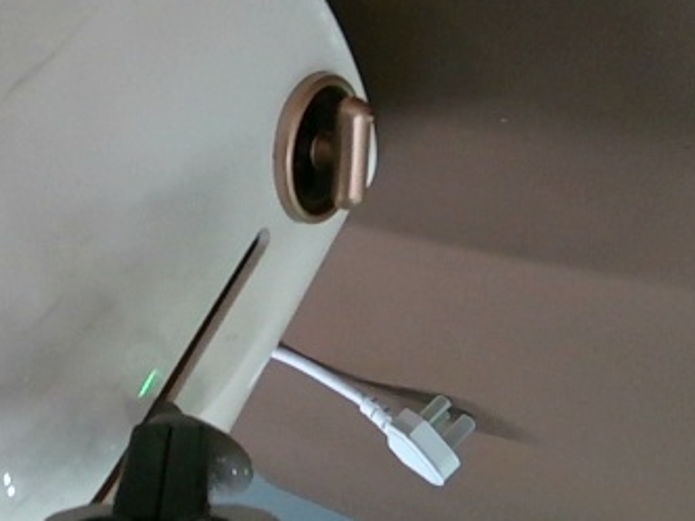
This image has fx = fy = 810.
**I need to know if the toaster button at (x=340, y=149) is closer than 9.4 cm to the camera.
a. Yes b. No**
b

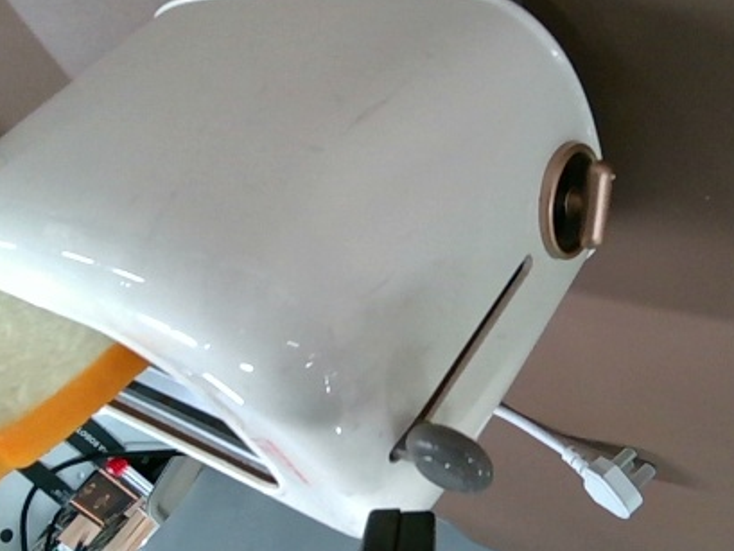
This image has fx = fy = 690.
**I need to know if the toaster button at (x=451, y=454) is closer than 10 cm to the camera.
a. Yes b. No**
b

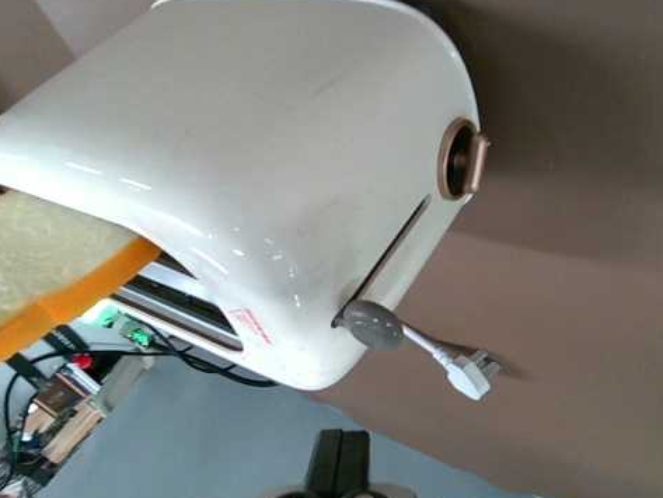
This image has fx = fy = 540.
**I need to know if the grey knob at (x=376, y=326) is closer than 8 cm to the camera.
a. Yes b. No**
b

